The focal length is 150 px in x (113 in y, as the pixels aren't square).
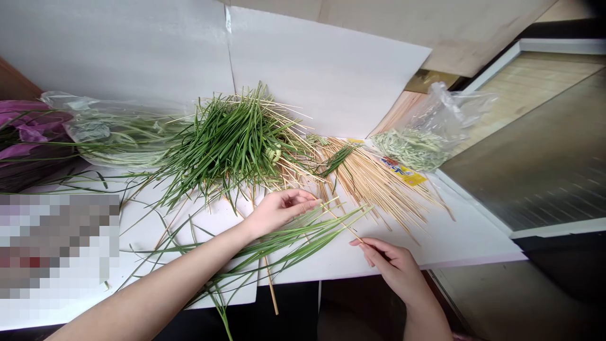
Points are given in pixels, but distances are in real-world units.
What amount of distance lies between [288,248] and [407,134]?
0.56m

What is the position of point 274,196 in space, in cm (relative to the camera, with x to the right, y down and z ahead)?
(-3.6, 4.9, 24.0)

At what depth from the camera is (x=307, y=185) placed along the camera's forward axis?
399 mm

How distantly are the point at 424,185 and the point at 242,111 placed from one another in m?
0.59

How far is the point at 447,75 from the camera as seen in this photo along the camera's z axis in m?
0.52

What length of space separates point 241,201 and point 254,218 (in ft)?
0.40

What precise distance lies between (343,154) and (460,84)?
446mm

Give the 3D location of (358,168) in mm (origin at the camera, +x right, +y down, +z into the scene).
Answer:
(192, -18, 470)

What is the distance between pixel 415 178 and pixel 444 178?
127mm

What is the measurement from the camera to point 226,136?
343mm

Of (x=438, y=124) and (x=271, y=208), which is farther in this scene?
(x=438, y=124)

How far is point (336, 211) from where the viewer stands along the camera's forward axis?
356mm

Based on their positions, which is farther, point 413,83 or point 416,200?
point 413,83

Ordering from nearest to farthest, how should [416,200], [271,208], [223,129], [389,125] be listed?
1. [271,208]
2. [223,129]
3. [416,200]
4. [389,125]

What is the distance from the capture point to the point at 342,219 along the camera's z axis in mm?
259

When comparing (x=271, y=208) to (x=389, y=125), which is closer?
(x=271, y=208)

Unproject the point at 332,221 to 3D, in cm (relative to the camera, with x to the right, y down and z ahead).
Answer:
(6.0, 11.2, 26.0)

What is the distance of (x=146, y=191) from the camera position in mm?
319

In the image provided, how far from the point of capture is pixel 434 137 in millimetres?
438

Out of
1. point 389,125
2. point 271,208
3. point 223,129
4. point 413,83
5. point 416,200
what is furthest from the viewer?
point 389,125

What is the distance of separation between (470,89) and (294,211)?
678 millimetres

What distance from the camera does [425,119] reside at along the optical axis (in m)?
0.44

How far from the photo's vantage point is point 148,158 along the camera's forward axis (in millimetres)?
358
